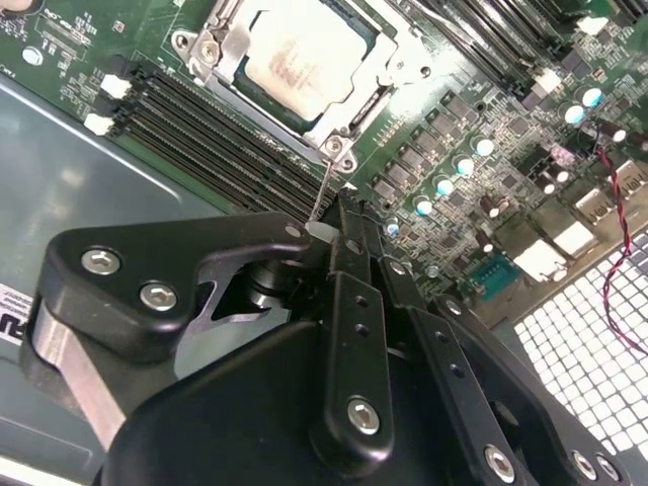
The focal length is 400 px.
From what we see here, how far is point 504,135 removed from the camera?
0.195 metres

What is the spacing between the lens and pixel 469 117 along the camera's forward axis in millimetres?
190

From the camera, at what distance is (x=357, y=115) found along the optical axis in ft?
0.612

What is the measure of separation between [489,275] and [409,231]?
56mm

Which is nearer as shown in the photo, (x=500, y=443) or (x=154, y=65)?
(x=500, y=443)

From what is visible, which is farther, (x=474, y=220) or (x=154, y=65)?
(x=474, y=220)

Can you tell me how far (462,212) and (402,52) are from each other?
9.0 centimetres

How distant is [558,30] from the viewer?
167mm

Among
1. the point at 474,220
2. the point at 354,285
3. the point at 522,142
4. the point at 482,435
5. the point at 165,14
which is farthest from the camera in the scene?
the point at 474,220

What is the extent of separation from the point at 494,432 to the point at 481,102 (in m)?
0.159

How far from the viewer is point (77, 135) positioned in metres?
0.192

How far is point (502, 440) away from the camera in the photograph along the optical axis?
0.229 ft

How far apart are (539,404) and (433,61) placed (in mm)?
147

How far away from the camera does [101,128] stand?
7.09 inches

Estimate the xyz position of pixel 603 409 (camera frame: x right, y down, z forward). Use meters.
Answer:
(0.110, 0.066, 0.155)

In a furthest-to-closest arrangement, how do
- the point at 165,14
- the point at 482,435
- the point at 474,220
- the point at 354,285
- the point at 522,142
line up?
the point at 474,220 > the point at 522,142 > the point at 165,14 > the point at 354,285 > the point at 482,435

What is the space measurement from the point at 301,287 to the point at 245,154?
0.109 meters

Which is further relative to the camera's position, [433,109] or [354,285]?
[433,109]

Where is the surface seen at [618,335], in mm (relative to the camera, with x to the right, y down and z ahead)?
(123, 39, 165)

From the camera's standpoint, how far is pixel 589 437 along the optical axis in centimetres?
8.5

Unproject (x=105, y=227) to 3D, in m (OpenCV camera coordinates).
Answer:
(-0.042, -0.003, 0.078)

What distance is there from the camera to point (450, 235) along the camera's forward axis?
0.740ft
